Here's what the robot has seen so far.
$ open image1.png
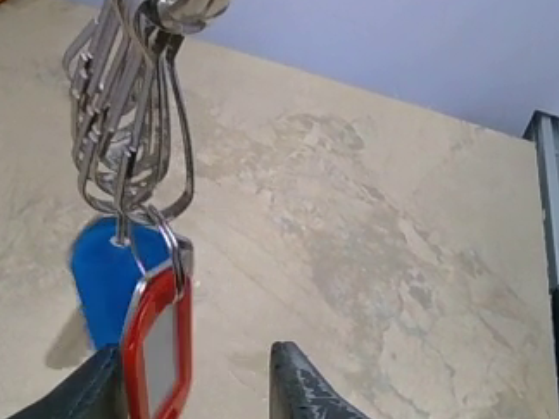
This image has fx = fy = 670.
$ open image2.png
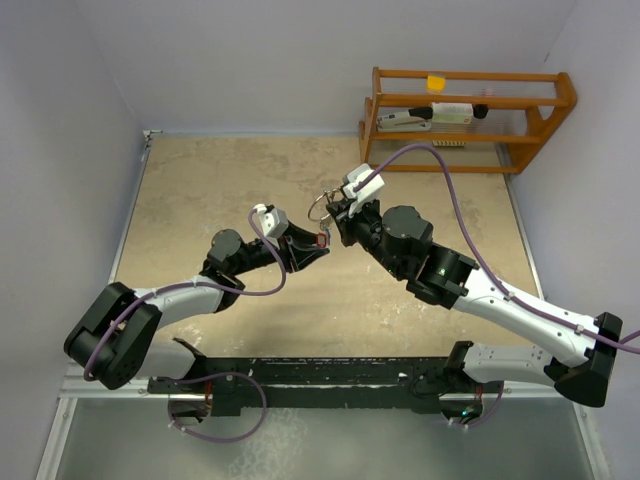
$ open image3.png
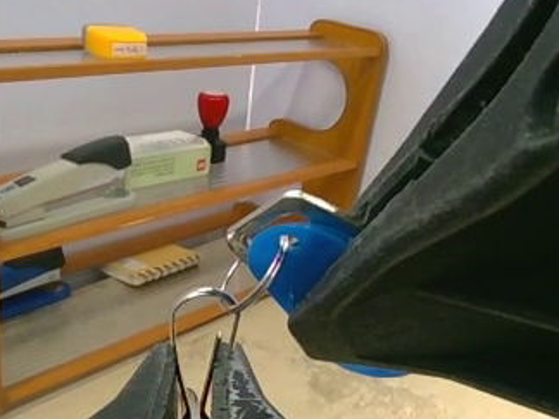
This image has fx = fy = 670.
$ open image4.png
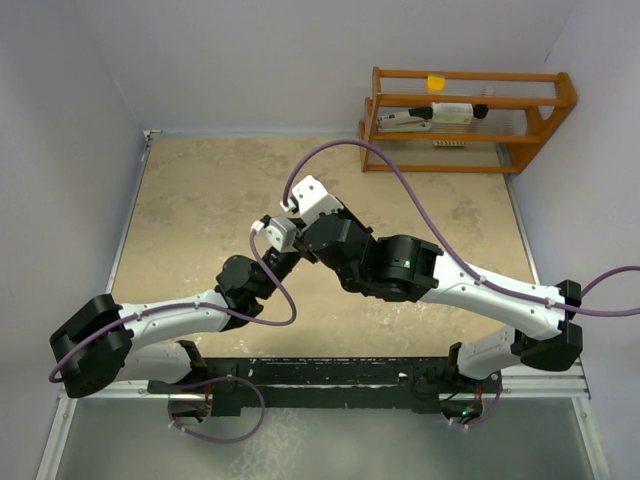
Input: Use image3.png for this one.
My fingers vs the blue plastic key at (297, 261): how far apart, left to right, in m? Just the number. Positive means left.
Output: -0.019
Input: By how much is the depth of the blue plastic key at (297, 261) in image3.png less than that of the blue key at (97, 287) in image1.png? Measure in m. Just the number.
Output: 0.028
